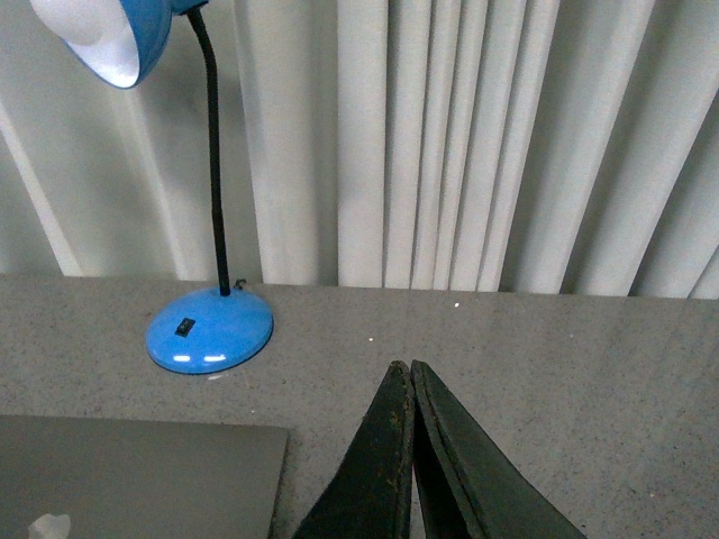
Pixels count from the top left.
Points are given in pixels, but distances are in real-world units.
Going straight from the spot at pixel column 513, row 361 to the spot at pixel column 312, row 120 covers 34.3 centimeters.
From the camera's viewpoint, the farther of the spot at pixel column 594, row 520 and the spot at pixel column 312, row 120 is the spot at pixel column 312, row 120.
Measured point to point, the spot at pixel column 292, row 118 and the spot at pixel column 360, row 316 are 23.7 centimeters apart.
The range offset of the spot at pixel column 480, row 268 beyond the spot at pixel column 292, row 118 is 9.9 centimeters.
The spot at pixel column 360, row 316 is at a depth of 54.1 centimeters.
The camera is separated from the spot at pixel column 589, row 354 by 48.8 centimeters.
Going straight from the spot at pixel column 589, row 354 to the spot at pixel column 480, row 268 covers 16.1 centimeters.
